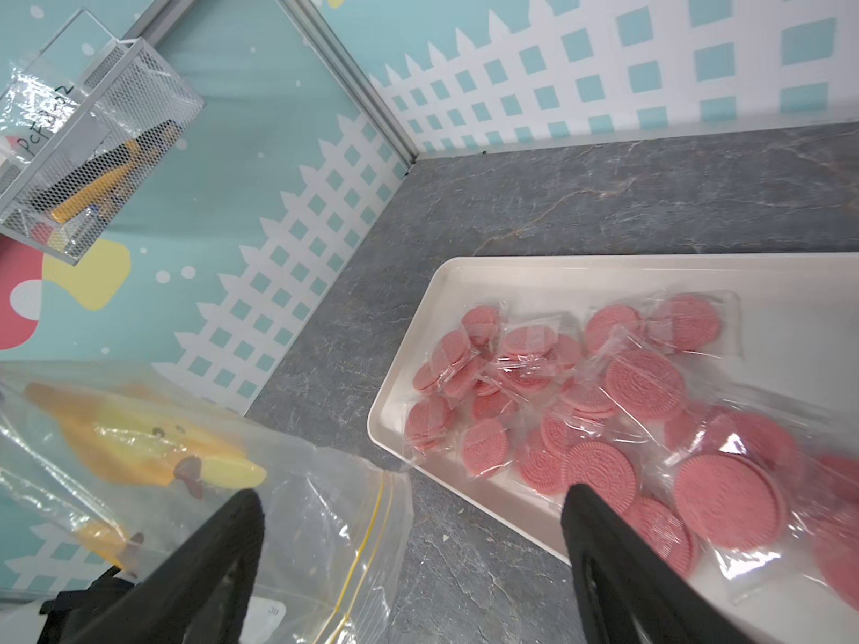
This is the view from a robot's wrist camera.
> Operator question: is the white tray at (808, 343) to the gripper's left in this view? Yes or no?
No
> how far forward must the claw go to be level with the white tray
Use centimetres. Just the number.
13.4
